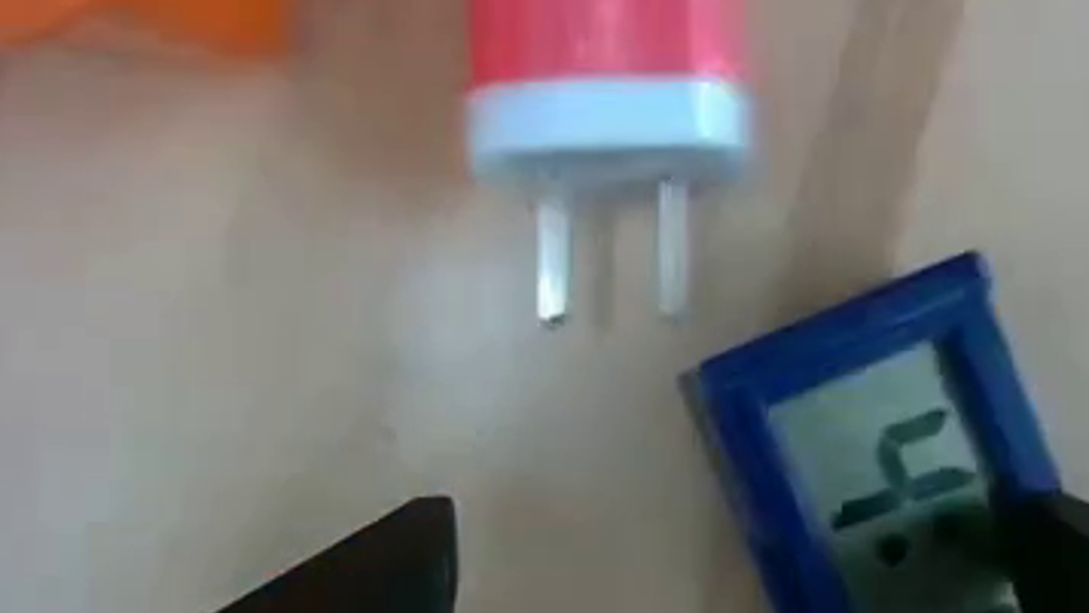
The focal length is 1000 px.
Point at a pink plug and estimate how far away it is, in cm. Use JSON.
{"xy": [605, 16], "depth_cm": 10.4}
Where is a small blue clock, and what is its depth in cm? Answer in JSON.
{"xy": [944, 562], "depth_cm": 11.2}
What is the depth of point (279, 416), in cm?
13.8
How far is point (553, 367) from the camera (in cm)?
13.6
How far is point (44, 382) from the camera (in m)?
0.14
